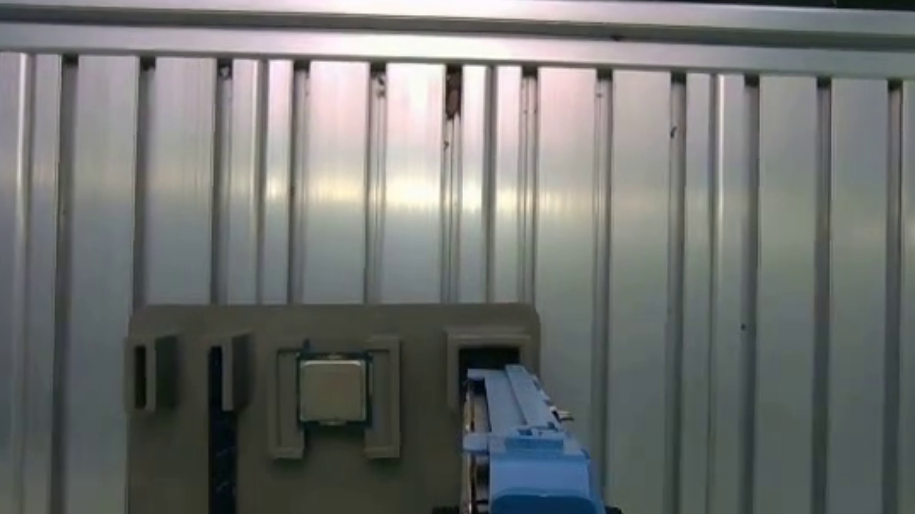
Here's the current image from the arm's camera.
Planning a pinch grasp on the small silver processor chip: how wide is it?
Looks like 33 millimeters.
Which is nearest the camera out of the disk and the small silver processor chip?
The closer one is the disk.
Tell me the distance from the camera to the fixture plate.
Close to 340 millimeters.
